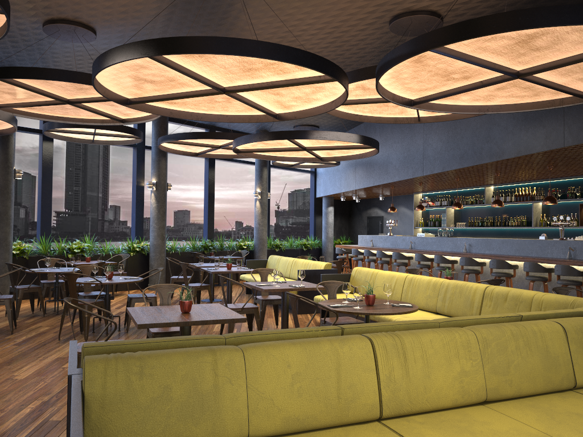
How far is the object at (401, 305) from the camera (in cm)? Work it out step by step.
Edge pixels: (391, 304), (412, 305)
Actual size ≈ 21.5 cm
Size in pixels = √((412 − 391)² + (305 − 304)²) = 21 px
Focal length ≈ 500 px
Depth = focal length × actual size ÷ size in pixels = 500 × 21.5 ÷ 21 = 511.9 cm
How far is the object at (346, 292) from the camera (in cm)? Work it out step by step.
Edge pixels: (344, 282), (348, 301)
Actual size ≈ 20.0 cm
Size in pixels = √((348 − 344)² + (301 − 282)²) = 19 px
Depth = focal length × actual size ÷ size in pixels = 500 × 20.0 ÷ 19 = 526.3 cm
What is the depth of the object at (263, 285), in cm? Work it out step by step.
Edge pixels: (256, 285), (273, 284)
Actual size ≈ 23.2 cm
Size in pixels = √((273 − 256)² + (285 − 284)²) = 17 px
Depth = focal length × actual size ÷ size in pixels = 500 × 23.2 ÷ 17 = 682.4 cm
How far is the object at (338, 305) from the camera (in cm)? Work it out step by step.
Edge pixels: (327, 306), (353, 304)
Actual size ≈ 25.8 cm
Size in pixels = √((353 − 327)² + (306 − 304)²) = 26 px
Depth = focal length × actual size ÷ size in pixels = 500 × 25.8 ÷ 26 = 496.2 cm
